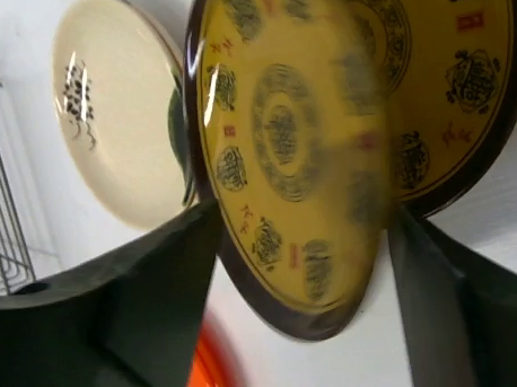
Measured along the approach axis, the fingertips are short of the cream plate seen at (107, 112) by 145 millimeters.
The TCP must translate sideways to align with the flat mustard-gold plate seen at (457, 22), by 54 millimeters to the right.
The estimated depth of the flat mustard-gold plate seen at (457, 22) from the camera is 156 millimeters.
Measured left/right from the fingertips, the cream plate seen at (107, 112) sits 149 millimeters to the left.
Moving straight along its axis, the tool tip reaches the level of the tilted mustard-gold plate seen at (288, 140) after 27 millimeters.
The left-right offset of the tilted mustard-gold plate seen at (288, 140) with respect to the end effector is 6 millimeters to the left.
